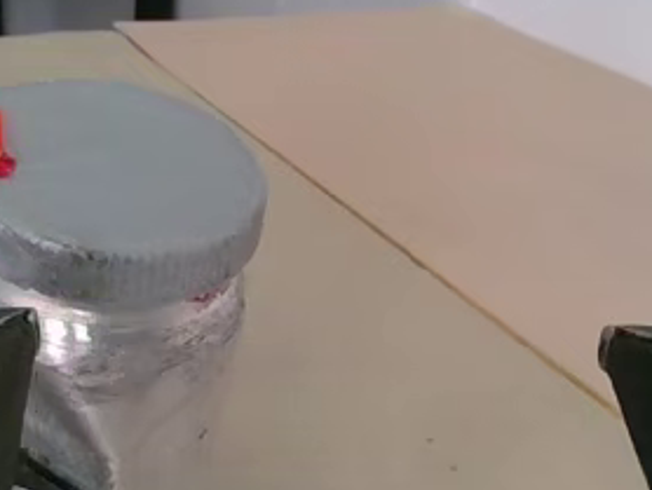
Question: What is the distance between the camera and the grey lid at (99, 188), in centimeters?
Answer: 15.3 cm

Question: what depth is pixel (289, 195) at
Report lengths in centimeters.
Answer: 55.1 cm

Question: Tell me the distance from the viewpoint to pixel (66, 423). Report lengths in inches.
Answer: 5.9 in

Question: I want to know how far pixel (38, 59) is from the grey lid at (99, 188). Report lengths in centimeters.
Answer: 60.8 cm

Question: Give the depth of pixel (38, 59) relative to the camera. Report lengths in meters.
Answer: 0.715 m

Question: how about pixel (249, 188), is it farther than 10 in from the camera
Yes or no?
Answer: no

